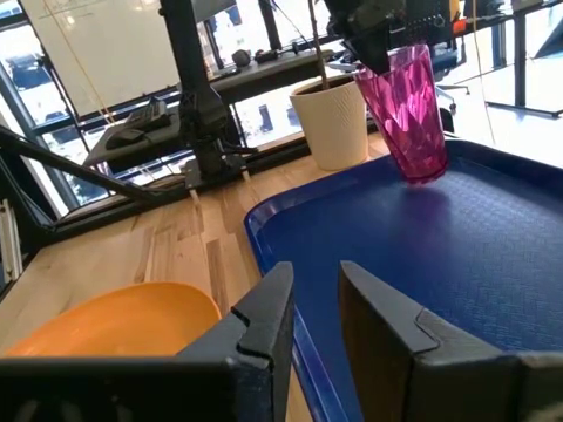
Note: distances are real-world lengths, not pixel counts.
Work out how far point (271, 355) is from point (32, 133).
about 165.7 in
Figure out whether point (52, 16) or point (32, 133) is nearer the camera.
point (52, 16)
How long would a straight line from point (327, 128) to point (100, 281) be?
about 16.3 in
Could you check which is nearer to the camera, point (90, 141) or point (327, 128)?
point (327, 128)
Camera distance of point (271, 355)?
about 2.3 in
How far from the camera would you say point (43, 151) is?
about 26.7 in
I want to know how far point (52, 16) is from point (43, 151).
about 112.9 in
